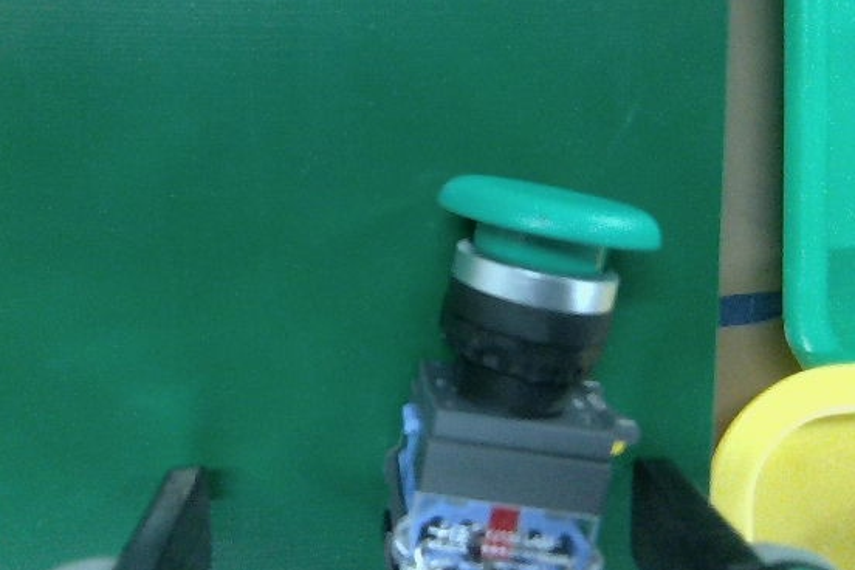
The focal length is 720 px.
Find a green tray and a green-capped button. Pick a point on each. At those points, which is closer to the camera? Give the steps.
Green tray: pixel (818, 236), depth: about 19.6 cm
Green-capped button: pixel (539, 228), depth: about 12.5 cm
Compare the depths: 12.5 < 19.6
Closer to the camera: green-capped button
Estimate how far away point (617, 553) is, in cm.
15.4
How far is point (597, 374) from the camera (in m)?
0.150
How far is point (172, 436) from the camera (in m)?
0.145
